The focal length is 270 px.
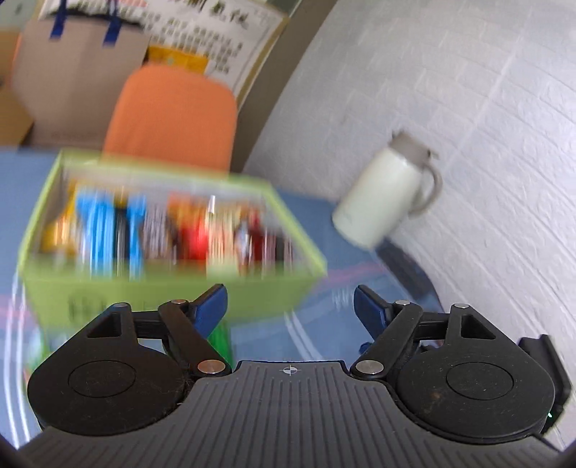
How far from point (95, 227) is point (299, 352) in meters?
0.246

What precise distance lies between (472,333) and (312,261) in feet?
0.706

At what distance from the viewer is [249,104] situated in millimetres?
1049

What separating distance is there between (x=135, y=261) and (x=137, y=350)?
0.477 feet

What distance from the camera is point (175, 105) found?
59.9 cm

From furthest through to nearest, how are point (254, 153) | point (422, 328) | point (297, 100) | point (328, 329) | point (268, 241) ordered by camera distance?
point (254, 153)
point (297, 100)
point (328, 329)
point (268, 241)
point (422, 328)

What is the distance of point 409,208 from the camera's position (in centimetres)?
54.7

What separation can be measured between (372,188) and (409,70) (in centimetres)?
39.6

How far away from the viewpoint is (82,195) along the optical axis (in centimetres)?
18.3

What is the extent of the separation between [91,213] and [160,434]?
0.204m

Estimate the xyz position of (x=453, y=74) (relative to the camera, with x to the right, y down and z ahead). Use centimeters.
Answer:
(40.0, -38.1, 50.5)

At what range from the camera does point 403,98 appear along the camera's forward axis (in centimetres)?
62.2

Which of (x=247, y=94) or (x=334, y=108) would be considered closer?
(x=334, y=108)

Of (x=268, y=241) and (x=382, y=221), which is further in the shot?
(x=382, y=221)

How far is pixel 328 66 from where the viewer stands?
849 mm

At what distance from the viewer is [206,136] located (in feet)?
2.246

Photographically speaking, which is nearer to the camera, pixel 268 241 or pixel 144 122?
pixel 268 241

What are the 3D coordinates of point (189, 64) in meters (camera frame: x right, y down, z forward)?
(-0.381, -0.592, 0.802)

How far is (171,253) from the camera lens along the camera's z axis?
219 millimetres

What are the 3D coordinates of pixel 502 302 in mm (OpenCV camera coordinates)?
(427, 157, 410)

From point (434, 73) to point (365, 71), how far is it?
24.3cm

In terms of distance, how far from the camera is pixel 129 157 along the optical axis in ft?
1.903

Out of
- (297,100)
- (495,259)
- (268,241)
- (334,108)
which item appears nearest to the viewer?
(268,241)
